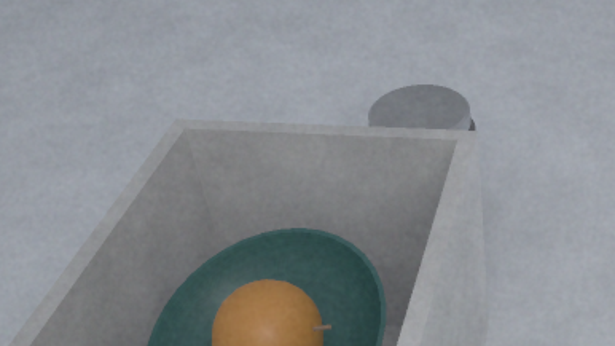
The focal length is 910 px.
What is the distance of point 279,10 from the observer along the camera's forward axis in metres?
1.144

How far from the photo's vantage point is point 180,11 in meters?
1.178

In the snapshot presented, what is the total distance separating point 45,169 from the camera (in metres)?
0.924

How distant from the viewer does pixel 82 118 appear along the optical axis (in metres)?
0.995

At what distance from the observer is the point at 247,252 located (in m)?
0.566

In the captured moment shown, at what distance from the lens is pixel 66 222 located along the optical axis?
84.7 centimetres
